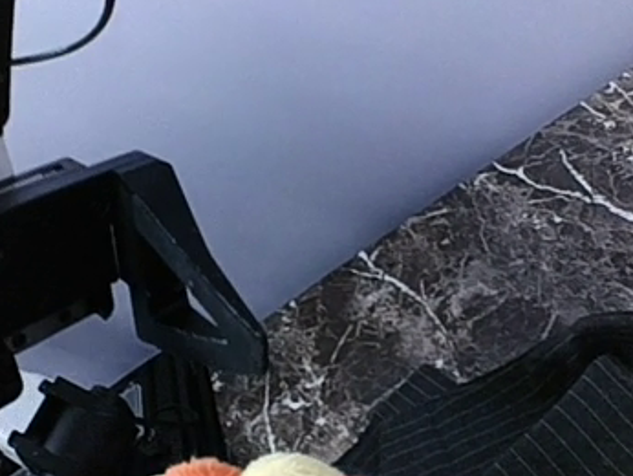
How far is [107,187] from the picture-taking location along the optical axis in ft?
0.674

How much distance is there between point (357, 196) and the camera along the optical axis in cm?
63.6

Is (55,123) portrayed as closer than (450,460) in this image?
No

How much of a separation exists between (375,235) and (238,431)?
25.3 centimetres

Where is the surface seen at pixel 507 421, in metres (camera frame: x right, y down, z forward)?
(0.121, 0.116, 0.374)

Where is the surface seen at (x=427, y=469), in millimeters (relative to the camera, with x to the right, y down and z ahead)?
(70, 148, 378)

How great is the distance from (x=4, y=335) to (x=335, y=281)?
43.0 centimetres

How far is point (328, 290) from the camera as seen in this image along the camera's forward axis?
60.2cm

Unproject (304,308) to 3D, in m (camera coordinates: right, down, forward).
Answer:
(-0.012, 0.068, 0.600)

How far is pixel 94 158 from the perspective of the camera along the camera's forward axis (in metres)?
0.553

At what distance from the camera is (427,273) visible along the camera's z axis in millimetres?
542

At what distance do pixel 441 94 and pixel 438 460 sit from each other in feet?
1.224

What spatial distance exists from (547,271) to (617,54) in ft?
1.118

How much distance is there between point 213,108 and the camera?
56.5 centimetres

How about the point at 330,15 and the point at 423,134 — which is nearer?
the point at 330,15

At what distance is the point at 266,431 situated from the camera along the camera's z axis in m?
0.506

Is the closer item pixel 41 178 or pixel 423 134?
pixel 41 178

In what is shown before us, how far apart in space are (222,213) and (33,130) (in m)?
0.199

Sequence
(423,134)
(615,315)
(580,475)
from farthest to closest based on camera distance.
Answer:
1. (423,134)
2. (615,315)
3. (580,475)

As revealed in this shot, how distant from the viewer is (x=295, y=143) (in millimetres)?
597

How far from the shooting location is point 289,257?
645mm

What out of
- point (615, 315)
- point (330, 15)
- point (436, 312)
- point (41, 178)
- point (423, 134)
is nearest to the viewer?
point (41, 178)

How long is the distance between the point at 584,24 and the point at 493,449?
48.6 centimetres
